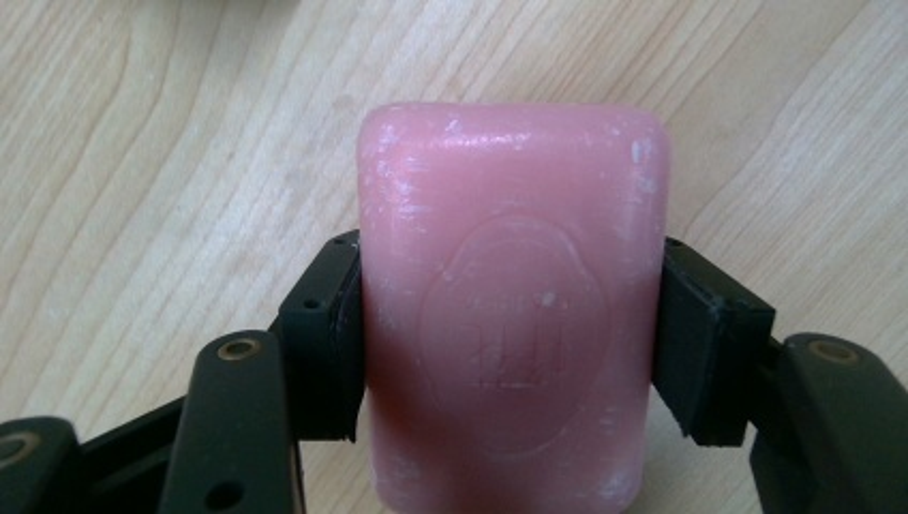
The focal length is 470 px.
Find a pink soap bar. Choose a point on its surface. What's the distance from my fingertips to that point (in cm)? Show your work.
Where the fingertips would meet: pixel (495, 265), depth ≈ 11.2 cm
Pink soap bar: pixel (512, 191), depth ≈ 6.8 cm
Forward = object depth − fingertip depth = 6.8 − 11.2 = -4.4 cm
Right of the fingertips ≈ -0.1 cm
Down from the fingertips ≈ -1.1 cm
Straight-line distance = √(forward² + right² + down²) = √((-4.4)² + (-0.1)² + (-1.1)²) = 4.5 cm
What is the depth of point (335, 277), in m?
0.08
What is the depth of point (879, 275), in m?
0.12
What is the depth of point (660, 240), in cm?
7.3
